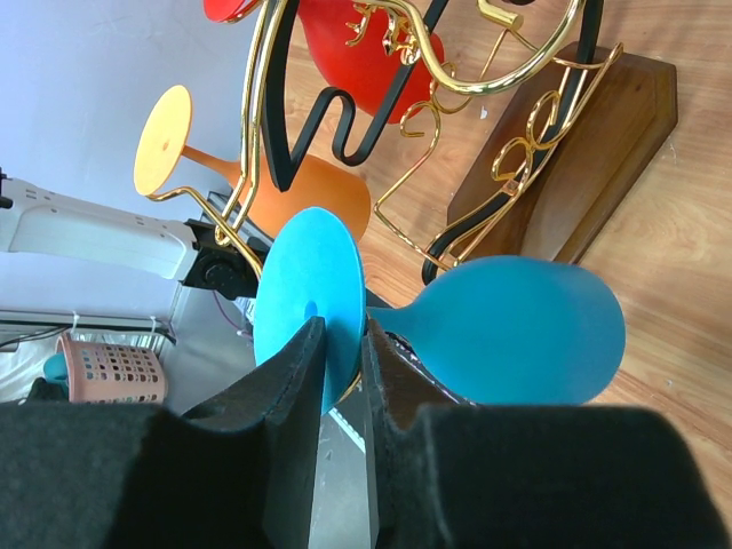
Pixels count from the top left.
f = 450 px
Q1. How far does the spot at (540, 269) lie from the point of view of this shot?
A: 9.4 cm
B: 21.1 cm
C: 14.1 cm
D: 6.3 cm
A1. B: 21.1 cm

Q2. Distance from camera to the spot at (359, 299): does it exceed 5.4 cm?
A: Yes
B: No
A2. A: Yes

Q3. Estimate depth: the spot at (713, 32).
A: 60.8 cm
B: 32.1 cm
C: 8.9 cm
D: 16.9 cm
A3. B: 32.1 cm

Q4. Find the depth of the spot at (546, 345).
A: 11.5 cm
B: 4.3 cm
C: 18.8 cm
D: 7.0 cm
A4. C: 18.8 cm

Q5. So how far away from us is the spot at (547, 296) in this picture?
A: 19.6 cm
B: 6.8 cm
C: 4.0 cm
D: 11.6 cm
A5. A: 19.6 cm

